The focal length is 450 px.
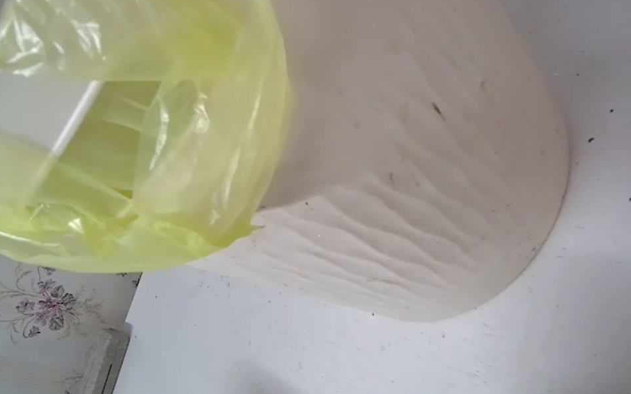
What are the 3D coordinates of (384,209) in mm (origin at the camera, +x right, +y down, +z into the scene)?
(32, 6, 209)

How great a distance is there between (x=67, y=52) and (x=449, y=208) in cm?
18.2

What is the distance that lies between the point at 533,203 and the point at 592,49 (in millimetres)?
129

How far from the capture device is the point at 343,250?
8.65 inches

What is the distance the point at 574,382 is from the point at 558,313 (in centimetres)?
3.7

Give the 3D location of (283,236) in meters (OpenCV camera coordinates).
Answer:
(-0.015, 0.017, 0.198)

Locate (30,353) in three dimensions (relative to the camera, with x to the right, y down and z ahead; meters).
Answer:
(-0.471, 0.241, 0.715)

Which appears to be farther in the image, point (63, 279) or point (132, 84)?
point (63, 279)

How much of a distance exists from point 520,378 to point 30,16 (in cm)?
29.9

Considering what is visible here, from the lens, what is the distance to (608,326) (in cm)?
25.7

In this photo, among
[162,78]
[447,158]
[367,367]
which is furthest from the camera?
[367,367]

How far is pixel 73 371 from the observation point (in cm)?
75.7

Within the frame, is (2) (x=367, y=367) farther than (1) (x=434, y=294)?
Yes

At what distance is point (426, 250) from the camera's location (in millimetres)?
242

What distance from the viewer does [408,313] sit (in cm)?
30.7

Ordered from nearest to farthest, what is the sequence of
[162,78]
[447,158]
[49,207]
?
[162,78], [49,207], [447,158]

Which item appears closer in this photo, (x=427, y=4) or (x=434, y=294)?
(x=427, y=4)

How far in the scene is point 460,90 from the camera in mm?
204

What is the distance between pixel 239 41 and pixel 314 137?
0.051 metres

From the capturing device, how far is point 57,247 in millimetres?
150

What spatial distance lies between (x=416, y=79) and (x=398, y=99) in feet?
0.039

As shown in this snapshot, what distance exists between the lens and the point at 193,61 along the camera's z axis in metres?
0.123

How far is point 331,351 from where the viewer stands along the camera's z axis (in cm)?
39.7
